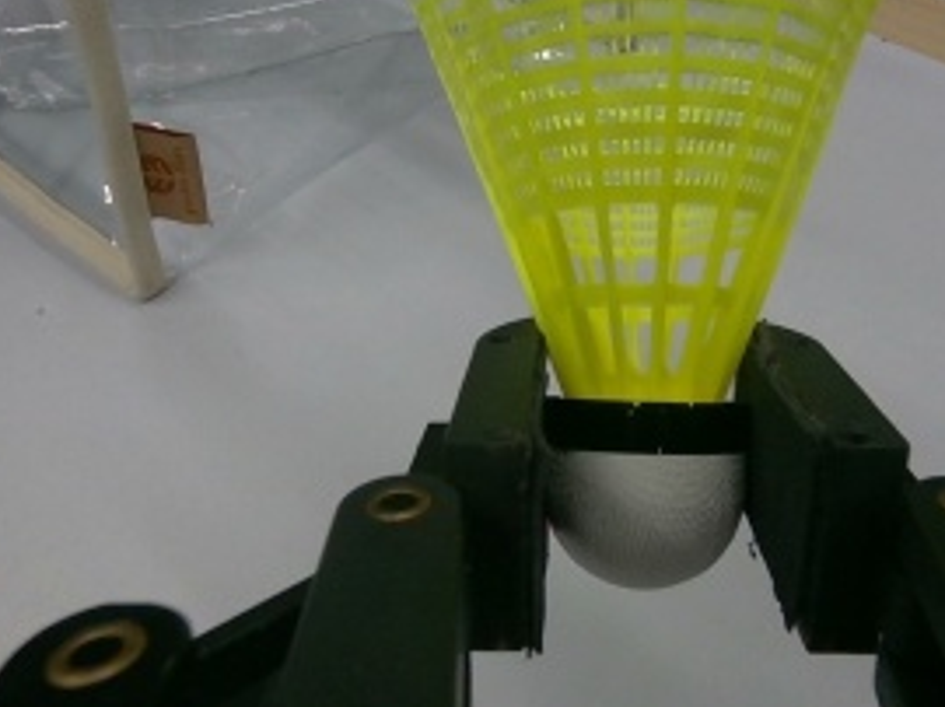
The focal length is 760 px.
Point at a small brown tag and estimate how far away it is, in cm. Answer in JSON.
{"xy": [166, 145], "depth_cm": 22.3}
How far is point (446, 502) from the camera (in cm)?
6.8
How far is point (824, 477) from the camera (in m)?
0.072
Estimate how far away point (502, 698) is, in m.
0.176
